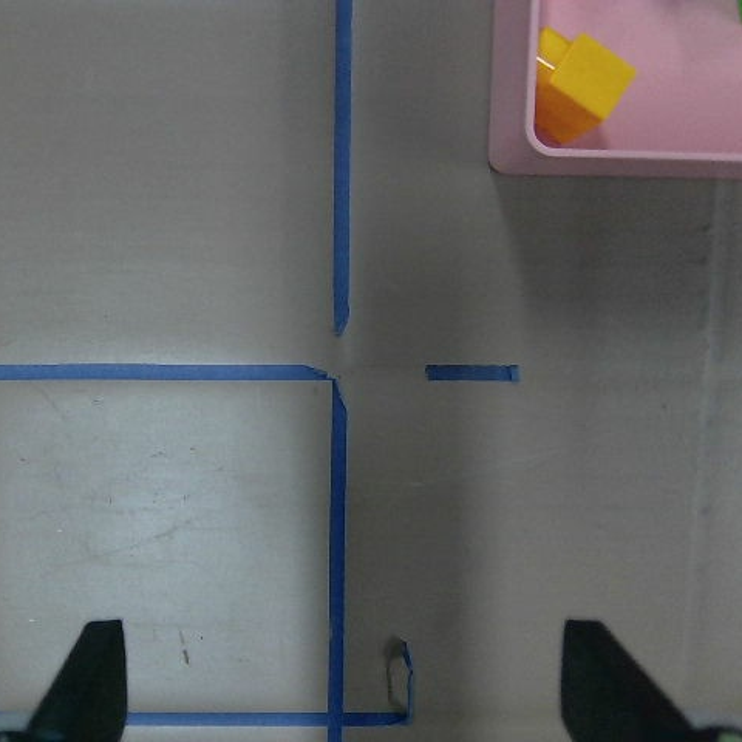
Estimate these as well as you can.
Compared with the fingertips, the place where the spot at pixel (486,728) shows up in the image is lower.
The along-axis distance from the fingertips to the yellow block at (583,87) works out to 0.245 m.
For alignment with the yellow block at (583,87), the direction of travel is right.
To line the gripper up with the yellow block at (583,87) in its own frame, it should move 0.141 m to the right and 0.184 m up.
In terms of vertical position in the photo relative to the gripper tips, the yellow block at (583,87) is further up.
